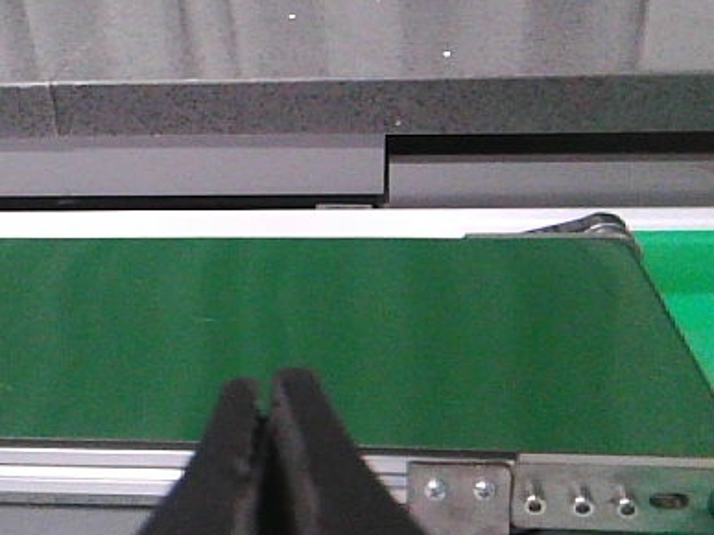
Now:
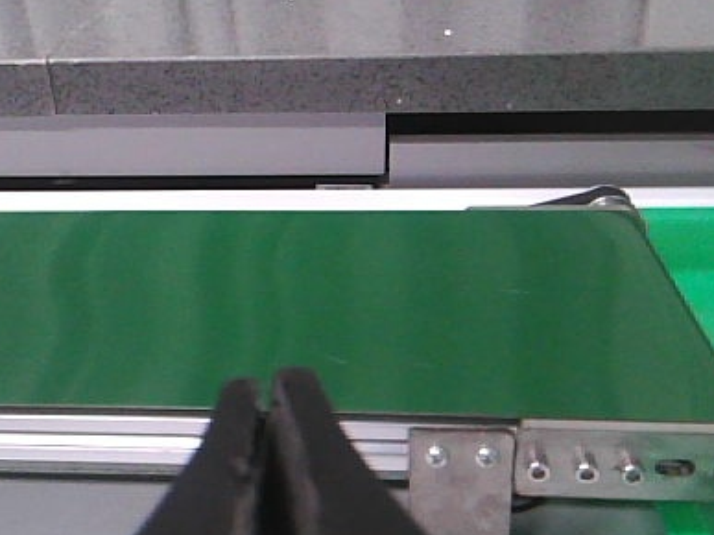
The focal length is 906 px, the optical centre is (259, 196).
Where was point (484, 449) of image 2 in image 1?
[481, 482]
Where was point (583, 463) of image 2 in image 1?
[579, 497]
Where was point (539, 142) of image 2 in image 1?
[537, 163]
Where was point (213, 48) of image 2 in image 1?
[214, 70]
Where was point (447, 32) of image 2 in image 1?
[445, 53]
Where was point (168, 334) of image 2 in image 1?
[170, 365]
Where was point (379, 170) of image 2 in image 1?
[378, 190]
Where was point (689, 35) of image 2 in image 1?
[685, 57]
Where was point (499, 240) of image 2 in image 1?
[496, 268]
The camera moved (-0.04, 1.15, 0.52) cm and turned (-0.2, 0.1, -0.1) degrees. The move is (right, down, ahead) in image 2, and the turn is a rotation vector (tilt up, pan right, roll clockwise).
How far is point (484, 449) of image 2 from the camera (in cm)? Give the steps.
Same point in image 1: (481, 482)
Lens distortion: small
With the camera's turn undone = (481, 482) rotated by (0.2, -0.1, 0.1) degrees = (479, 479)
Shift in y = 479 − 449 = 30 px
Pixels from centre = 479 − 196 = 283 px
Depth = (focal length × move down − pixels from centre × move ahead) / shift = (906 × 1.15 − 283 × 0.52) / 30 = (1041.9 − 147.16) / 30 = 894.74 / 30 = 29.8 cm
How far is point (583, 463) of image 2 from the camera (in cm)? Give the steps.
Same point in image 1: (579, 497)
Lens distortion: small
With the camera's turn undone = (579, 497) rotated by (0.2, -0.1, 0.1) degrees = (576, 494)
Shift in y = 494 − 463 = 31 px
Pixels from centre = 494 − 196 = 298 px
Depth = (focal length × move down − pixels from centre × move ahead) / shift = (906 × 1.15 − 298 × 0.52) / 31 = (1041.9 − 154.96) / 31 = 886.94 / 31 = 28.6 cm
